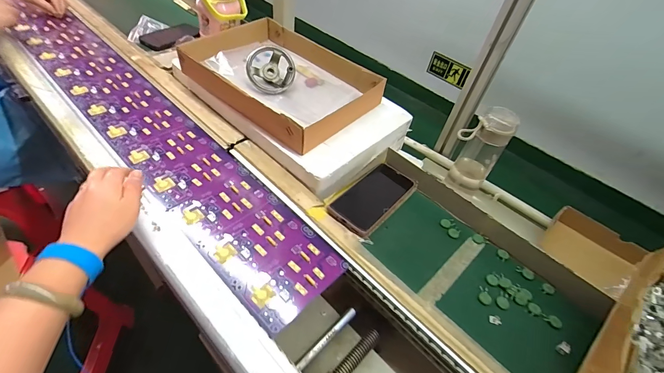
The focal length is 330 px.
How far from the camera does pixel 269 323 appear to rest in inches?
16.00

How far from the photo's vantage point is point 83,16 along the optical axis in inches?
34.81

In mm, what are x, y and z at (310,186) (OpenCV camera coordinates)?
(-36, 0, 552)

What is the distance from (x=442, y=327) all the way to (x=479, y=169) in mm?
435

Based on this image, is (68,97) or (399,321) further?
(68,97)

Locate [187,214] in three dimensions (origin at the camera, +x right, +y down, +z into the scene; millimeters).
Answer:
(-221, 42, 499)

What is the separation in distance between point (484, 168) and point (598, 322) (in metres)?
0.370

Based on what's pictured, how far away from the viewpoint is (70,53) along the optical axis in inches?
30.18

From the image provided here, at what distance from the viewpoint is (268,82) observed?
0.688 metres

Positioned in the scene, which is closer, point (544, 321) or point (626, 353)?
point (626, 353)

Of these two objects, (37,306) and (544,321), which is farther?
(544,321)

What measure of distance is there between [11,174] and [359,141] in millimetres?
939

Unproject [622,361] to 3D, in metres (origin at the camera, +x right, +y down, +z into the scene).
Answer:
(0.309, 0.186, 0.348)

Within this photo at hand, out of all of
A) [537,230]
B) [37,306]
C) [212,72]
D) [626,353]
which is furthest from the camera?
[537,230]

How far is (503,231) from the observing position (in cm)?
51.8

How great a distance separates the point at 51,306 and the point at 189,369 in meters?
0.806

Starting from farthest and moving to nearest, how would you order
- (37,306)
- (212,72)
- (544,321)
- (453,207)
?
(212,72) → (453,207) → (544,321) → (37,306)

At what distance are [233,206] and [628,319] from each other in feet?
1.749

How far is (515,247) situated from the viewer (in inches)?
20.43

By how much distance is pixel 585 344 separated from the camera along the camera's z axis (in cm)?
41.7

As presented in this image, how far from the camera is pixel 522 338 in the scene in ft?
1.410

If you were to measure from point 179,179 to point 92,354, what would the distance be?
28.62 inches

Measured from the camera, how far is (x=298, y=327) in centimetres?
52.3
